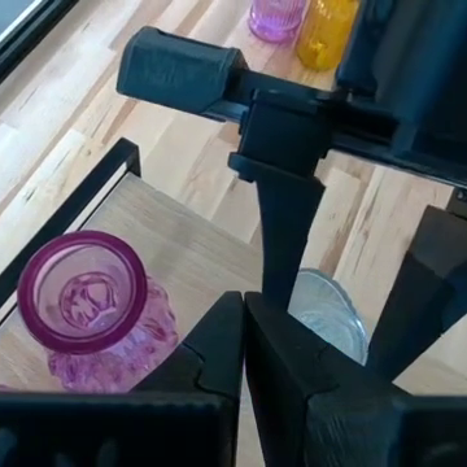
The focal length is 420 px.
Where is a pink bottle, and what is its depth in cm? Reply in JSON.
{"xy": [95, 309], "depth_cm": 12.2}
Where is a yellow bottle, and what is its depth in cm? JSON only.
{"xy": [331, 21], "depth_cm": 45.9}
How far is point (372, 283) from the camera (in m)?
0.411
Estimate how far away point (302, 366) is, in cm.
6.6
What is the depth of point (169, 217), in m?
0.256
